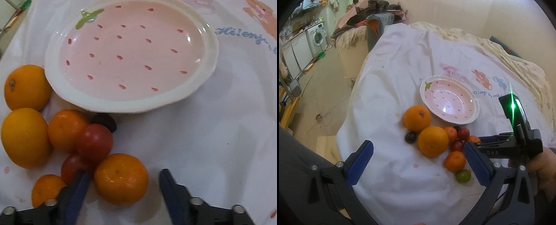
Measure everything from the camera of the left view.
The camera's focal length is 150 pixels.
<question>Roughly how far is the spot at pixel x=14, y=83 from the spot at pixel x=165, y=43 in the actual scene? Roughly is fine. Spell it out.</question>
<answer>Eighteen centimetres</answer>
<question>How far off is the spot at pixel x=210, y=155 from whoever took this picture? Roughly is fine. Spell it out.</question>
<answer>Twelve centimetres</answer>
<question>What distance is the spot at pixel x=14, y=83 from the camera at? Roughly is fine. Spell it out.</question>
<answer>Twelve centimetres</answer>
